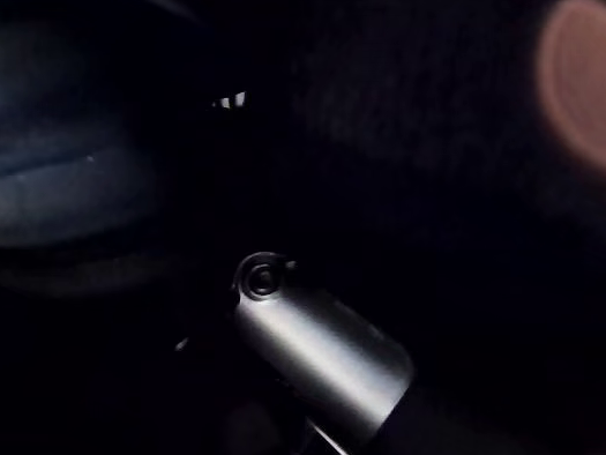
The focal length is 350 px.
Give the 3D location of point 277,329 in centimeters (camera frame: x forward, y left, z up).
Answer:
(5.9, 0.4, -1.7)

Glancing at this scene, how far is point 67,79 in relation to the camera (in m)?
0.046

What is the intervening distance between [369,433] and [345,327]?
0.052ft

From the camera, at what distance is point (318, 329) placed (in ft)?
0.190

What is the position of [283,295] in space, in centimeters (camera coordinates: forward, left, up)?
(6.2, 0.4, -1.2)

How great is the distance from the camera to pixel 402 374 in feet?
0.169

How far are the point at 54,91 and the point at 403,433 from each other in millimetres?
67

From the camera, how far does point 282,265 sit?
0.209 feet

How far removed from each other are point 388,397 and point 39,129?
63mm

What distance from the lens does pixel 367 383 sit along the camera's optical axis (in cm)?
5.1

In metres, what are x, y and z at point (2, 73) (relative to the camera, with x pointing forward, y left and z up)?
(0.042, 0.038, 0.019)

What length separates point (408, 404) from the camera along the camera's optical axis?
51mm

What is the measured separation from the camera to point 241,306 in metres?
0.063

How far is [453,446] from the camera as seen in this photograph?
4.5cm

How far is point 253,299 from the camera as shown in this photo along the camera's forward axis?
62mm
